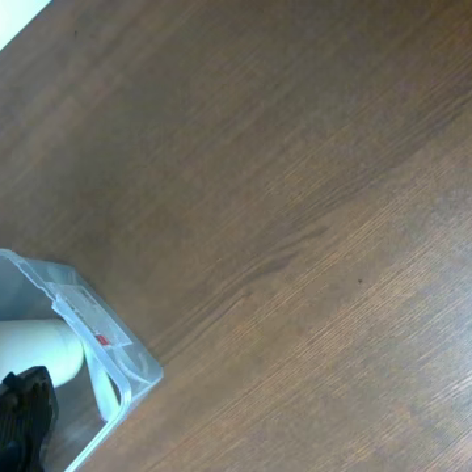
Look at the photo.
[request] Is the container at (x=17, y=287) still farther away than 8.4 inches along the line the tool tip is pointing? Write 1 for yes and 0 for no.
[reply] 1
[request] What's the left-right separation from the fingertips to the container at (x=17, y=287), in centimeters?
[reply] 24.5 centimeters to the left
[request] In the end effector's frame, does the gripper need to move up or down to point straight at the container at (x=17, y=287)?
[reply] down
